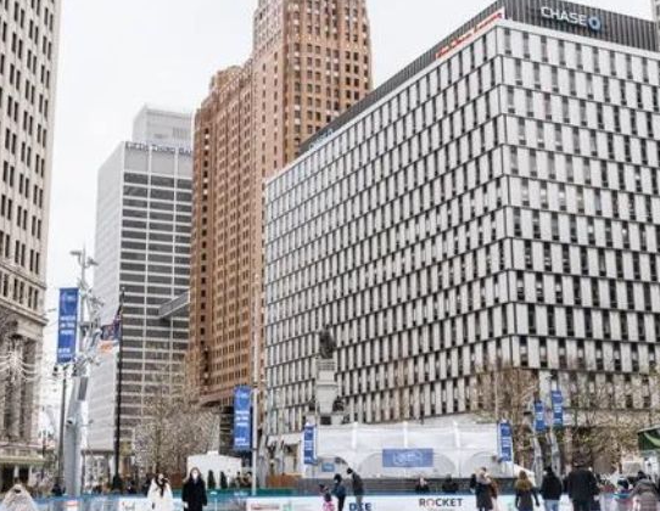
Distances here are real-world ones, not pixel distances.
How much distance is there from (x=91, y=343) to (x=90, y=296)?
206cm

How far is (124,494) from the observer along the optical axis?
52292mm

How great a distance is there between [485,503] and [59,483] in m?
30.9

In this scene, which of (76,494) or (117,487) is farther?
(117,487)

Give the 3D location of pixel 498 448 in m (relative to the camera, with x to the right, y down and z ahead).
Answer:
(9.34, 10.69, 55.17)

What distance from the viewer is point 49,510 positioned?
3618 cm

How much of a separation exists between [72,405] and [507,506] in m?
20.2

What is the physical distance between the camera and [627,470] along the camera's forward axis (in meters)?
76.3

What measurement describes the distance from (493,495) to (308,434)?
21.1 meters

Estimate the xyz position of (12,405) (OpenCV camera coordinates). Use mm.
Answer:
(-21048, 9978, 65591)

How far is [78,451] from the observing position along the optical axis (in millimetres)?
39202

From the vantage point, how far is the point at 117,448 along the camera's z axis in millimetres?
54670

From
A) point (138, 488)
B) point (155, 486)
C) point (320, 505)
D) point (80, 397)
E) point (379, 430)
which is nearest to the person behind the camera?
point (155, 486)

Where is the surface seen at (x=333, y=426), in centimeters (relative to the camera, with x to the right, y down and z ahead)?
(17, 976, 5668)

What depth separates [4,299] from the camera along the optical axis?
73367 millimetres

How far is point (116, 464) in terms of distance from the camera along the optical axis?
53.4 meters

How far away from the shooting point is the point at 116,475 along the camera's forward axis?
177ft

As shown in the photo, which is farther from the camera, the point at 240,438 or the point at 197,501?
the point at 240,438

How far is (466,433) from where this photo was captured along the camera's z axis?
5523cm

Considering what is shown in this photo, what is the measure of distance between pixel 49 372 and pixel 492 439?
27.2m

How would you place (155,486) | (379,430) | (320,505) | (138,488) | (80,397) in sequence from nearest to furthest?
(155,486), (80,397), (320,505), (379,430), (138,488)

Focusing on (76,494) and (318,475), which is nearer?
(76,494)

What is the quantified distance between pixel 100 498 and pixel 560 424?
35.8 meters
